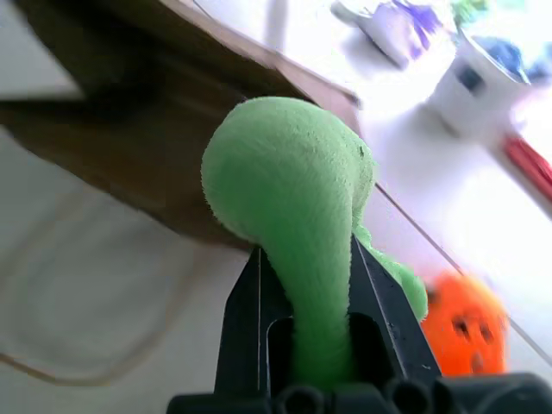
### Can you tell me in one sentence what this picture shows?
A black gripper holds a fuzzy green toy above a white surface, with a brown paper bag, an orange fuzzy toy and some blurry items around it.

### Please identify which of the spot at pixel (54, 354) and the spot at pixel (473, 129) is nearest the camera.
the spot at pixel (54, 354)

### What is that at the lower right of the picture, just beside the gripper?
It is a fuzzy orange toy with dark markings like a face.

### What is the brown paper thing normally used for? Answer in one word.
Carrying

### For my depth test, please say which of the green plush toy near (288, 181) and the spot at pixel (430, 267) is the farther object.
the spot at pixel (430, 267)

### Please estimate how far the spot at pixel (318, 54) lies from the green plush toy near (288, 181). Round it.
42 centimetres

